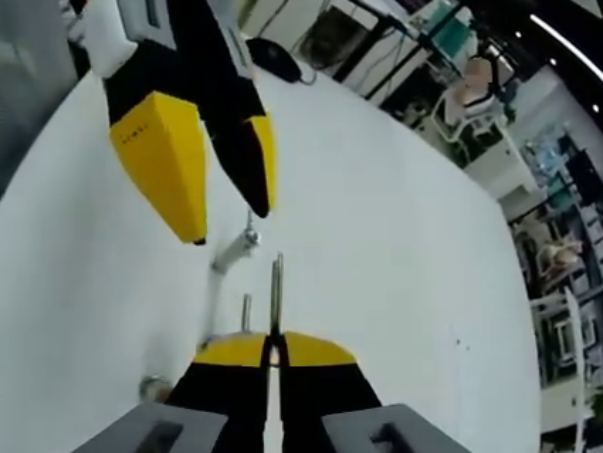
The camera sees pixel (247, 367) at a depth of 3.3 in.
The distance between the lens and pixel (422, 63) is 74.0 in.
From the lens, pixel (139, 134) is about 3.0 in away.
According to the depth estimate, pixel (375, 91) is 75.6 in from the camera.
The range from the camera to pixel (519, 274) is 30.8 in.
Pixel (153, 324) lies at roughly 7.6 in from the camera.
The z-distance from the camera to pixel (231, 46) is 4.8 in.
